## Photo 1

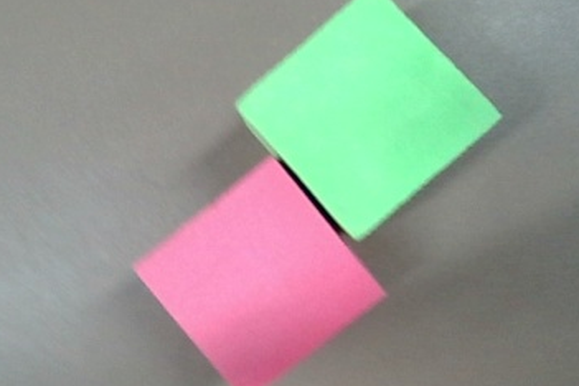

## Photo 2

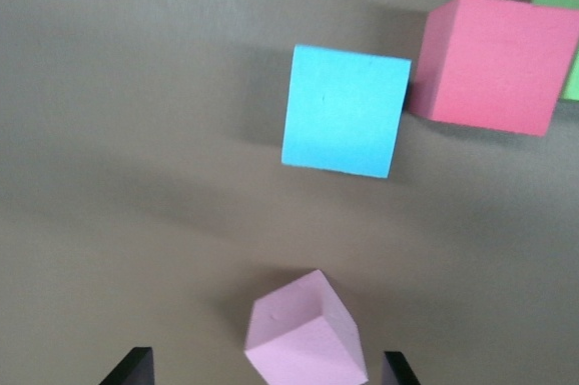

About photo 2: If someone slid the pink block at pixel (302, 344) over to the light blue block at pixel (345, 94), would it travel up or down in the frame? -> up
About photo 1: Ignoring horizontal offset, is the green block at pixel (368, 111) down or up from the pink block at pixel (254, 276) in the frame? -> up
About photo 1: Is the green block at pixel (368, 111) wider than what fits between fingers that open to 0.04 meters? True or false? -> true
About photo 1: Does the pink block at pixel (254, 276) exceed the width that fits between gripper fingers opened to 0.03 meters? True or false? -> true
